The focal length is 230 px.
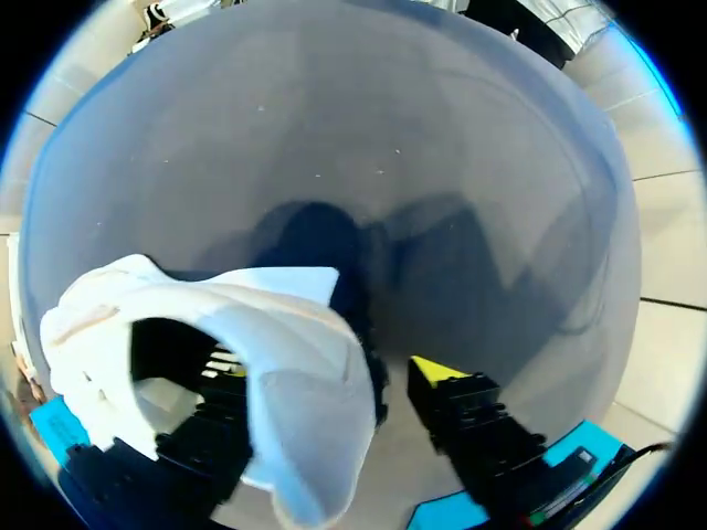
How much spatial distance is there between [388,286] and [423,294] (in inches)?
0.98

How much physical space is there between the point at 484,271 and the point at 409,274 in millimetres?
60

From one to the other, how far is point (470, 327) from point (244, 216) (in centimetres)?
17.4

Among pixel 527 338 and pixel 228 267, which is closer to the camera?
pixel 228 267

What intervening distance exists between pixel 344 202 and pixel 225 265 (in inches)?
3.42

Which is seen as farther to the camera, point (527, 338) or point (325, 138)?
point (527, 338)

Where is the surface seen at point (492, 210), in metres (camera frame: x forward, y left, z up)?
(0.150, -0.106, 0.046)

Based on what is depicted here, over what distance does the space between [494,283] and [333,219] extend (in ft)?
0.414

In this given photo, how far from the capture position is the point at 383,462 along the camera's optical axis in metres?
0.153

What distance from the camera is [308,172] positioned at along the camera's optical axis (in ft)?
0.455

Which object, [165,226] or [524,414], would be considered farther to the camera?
[524,414]

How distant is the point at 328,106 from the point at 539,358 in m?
0.287

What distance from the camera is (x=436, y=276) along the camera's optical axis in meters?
0.148

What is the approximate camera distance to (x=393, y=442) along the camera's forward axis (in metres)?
0.153

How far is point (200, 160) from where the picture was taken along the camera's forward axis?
131 mm

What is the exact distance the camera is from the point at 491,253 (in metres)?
0.151

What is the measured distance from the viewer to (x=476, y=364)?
0.507 feet

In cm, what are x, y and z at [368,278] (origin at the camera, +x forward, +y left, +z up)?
(14.5, -1.0, -0.5)

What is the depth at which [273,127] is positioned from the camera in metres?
0.135

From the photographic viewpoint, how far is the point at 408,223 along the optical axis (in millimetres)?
145

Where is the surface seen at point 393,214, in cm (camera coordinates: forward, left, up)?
(14.4, -2.7, 3.6)
